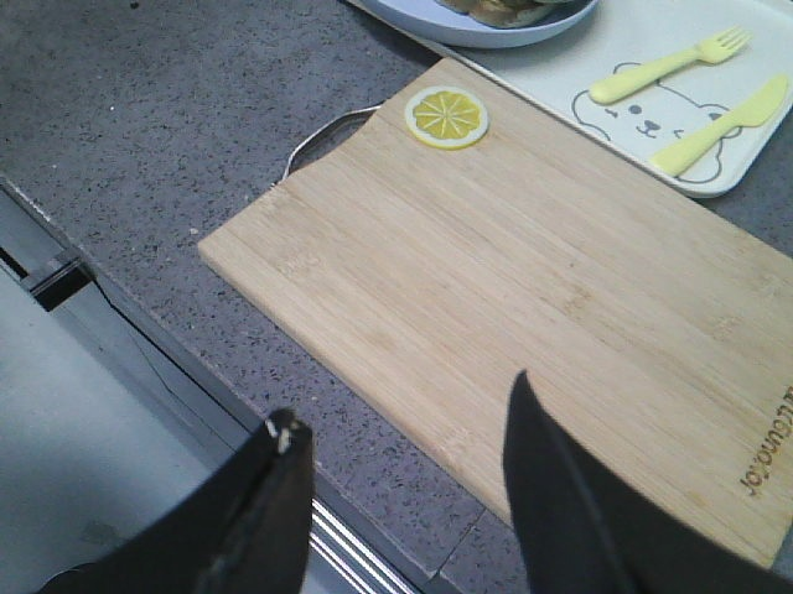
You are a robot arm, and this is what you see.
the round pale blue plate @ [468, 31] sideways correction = 1.9 in right.
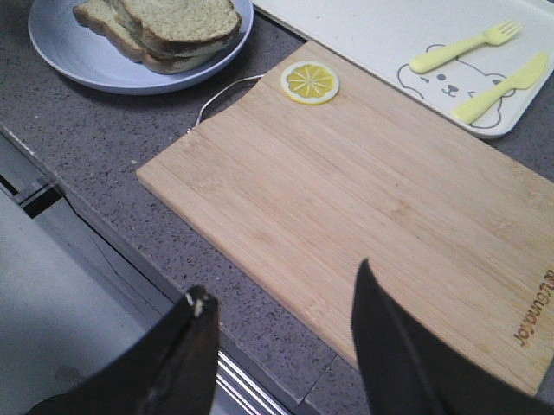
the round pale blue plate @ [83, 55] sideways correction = 8.0 in left.
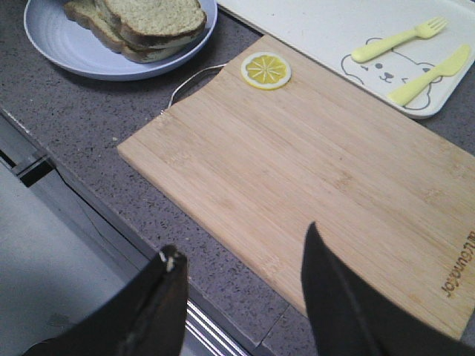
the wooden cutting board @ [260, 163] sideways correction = 0.8 in right.
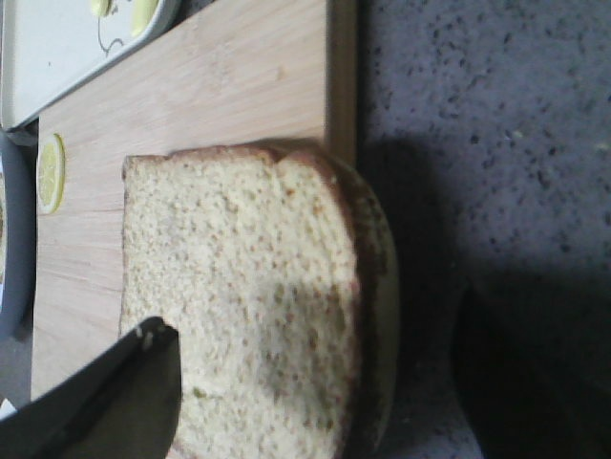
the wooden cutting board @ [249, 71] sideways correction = 1.0 in left.
